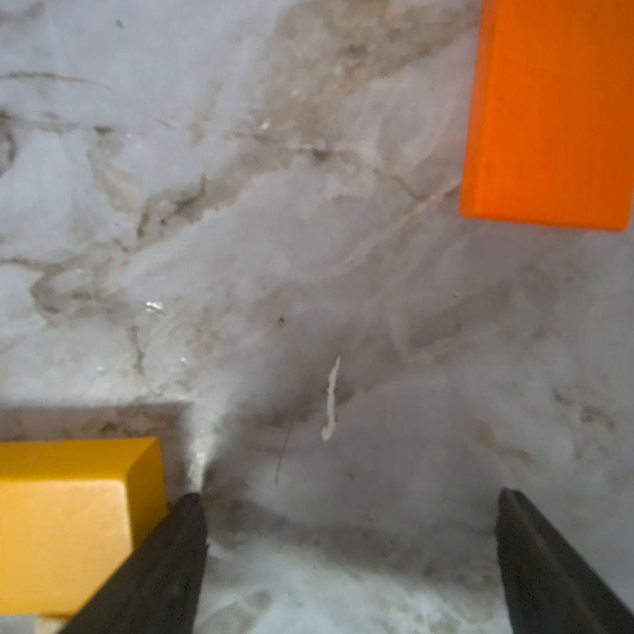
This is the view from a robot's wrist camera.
### Which way is the orange-yellow bar at (0, 529) from the gripper, left or right? Reply in plain English.
I'd say left.

